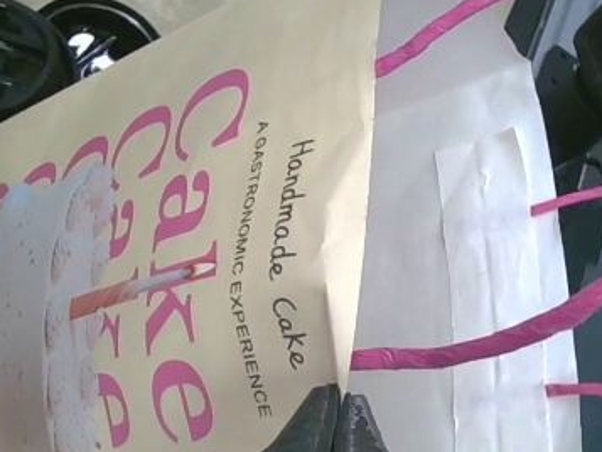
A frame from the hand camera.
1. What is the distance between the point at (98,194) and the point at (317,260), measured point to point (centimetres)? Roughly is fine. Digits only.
10
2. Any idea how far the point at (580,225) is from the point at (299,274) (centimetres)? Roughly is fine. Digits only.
50
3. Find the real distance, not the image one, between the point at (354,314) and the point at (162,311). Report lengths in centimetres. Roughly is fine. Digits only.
6
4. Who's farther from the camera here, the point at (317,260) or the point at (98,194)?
point at (98,194)
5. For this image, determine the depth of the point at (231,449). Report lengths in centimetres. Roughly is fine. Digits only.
15
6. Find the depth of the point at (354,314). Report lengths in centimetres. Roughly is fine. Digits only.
14
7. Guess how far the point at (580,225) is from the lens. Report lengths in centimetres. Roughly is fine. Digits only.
57
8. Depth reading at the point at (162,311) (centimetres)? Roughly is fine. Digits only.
18
